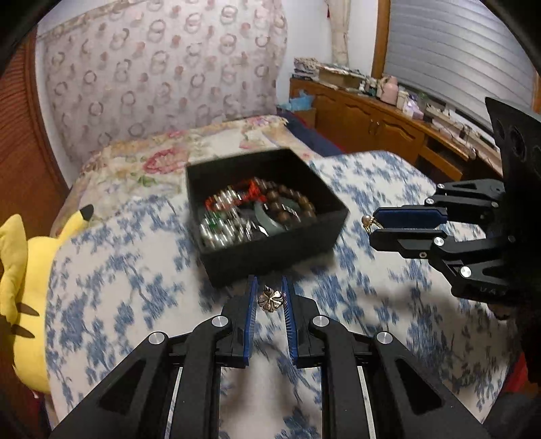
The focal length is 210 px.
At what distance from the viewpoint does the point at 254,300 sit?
0.324 feet

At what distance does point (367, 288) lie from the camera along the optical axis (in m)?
0.181

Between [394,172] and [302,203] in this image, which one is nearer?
[302,203]

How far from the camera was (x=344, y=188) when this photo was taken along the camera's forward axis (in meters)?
0.288

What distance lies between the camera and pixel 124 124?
1345 millimetres

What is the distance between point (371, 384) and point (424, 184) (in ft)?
1.336

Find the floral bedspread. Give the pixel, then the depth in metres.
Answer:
[112, 284], 0.167 metres

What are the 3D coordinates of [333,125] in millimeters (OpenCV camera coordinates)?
(539, -894, 1571)

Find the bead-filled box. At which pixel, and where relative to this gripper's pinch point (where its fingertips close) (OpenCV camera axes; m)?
(264, 209), offset (-0.006, -0.055, 0.079)

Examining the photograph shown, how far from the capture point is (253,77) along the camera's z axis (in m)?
1.610

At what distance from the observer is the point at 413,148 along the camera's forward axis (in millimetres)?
1016

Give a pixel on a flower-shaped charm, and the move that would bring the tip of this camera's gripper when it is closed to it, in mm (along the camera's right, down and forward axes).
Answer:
(269, 300), offset (0, 9, -6)

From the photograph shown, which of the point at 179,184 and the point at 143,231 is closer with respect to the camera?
the point at 143,231

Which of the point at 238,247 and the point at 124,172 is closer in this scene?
the point at 238,247

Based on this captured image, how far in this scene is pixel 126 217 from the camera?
0.758 feet

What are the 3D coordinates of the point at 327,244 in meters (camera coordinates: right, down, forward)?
(0.055, 0.015, 0.196)

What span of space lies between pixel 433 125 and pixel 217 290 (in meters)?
1.733

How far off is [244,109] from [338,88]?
947 mm

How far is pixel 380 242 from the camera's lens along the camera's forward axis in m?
0.127

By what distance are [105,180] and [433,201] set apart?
1.114 meters
